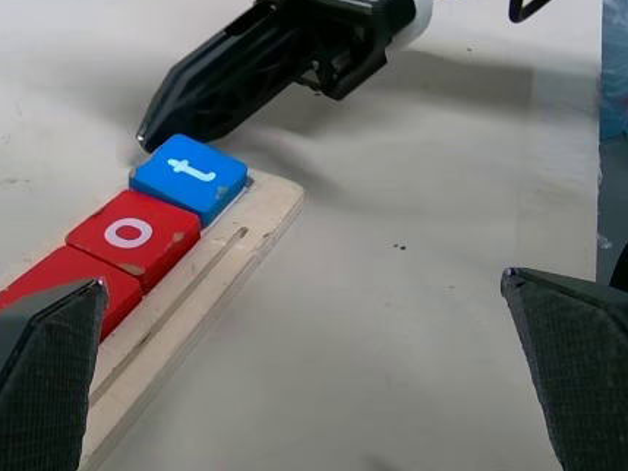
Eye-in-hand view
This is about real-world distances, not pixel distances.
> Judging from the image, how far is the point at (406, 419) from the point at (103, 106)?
19.2 cm
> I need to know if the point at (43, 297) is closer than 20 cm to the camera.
yes
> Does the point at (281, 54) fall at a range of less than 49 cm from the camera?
yes
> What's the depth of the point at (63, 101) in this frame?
25.5 cm
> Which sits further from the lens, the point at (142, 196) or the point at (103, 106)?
the point at (103, 106)
